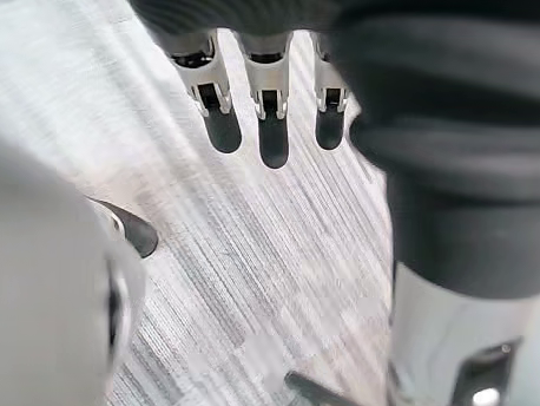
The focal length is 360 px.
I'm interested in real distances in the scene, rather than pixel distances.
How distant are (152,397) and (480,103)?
0.610 metres

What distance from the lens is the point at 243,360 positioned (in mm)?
606

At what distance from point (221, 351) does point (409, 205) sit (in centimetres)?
59.3

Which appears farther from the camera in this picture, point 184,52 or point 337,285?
point 337,285

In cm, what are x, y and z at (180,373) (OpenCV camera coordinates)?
(-13.8, 26.6, 55.8)

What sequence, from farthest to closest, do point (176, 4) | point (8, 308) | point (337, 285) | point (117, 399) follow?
point (337, 285) → point (117, 399) → point (8, 308) → point (176, 4)

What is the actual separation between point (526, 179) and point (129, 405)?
606 mm

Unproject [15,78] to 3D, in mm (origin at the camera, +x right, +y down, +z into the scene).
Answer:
(-346, -170, 516)

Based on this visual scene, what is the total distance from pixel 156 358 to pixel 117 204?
23.9cm

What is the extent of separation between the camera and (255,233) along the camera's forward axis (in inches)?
25.47

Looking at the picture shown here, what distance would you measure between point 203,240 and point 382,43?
1.872ft

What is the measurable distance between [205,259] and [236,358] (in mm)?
177

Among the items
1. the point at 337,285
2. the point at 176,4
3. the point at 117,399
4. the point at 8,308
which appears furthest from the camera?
the point at 337,285

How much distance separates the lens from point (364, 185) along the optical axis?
0.786m

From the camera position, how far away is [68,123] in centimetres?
53.7

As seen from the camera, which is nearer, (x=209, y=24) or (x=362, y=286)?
(x=209, y=24)

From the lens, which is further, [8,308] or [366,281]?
[366,281]

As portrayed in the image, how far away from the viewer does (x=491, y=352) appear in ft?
0.215

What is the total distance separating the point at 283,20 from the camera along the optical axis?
0.071 meters

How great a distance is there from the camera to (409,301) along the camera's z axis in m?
0.072

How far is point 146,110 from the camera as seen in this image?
58.8cm

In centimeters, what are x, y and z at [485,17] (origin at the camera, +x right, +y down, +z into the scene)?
(2.7, -2.3, 4.4)

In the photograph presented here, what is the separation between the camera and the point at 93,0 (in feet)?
1.885
